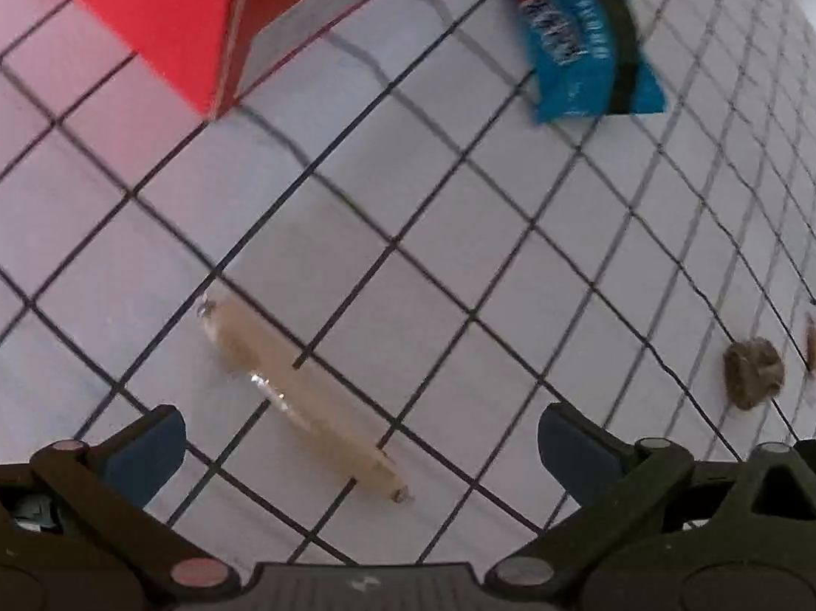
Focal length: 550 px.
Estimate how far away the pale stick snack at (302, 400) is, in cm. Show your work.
Real size ≈ 1.6 cm
Edges: (287, 417), (322, 379)
Size in the image = sqrt((322 - 287)^2 + (417 - 379)^2) = 52 px
Depth = focal length * real size / size in the image = 550 * 1.6 / 52 = 16.9 cm
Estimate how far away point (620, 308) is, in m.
0.217
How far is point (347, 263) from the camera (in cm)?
18.1
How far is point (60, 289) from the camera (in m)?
0.149
